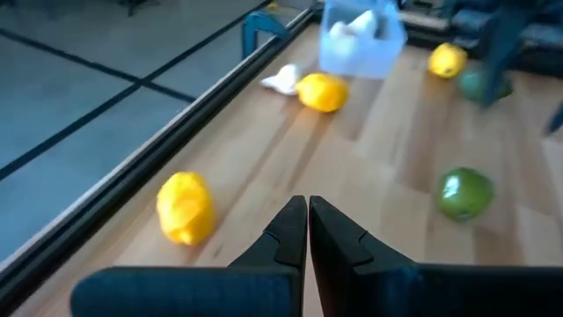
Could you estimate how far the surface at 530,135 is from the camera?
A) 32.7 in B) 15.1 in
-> B
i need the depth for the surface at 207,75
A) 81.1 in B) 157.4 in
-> A
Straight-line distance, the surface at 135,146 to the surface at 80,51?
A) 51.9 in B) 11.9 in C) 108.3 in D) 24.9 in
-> A
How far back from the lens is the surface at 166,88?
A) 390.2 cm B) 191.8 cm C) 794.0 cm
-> B
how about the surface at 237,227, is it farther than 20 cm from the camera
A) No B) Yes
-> B
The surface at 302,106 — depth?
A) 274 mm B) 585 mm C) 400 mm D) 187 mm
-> C
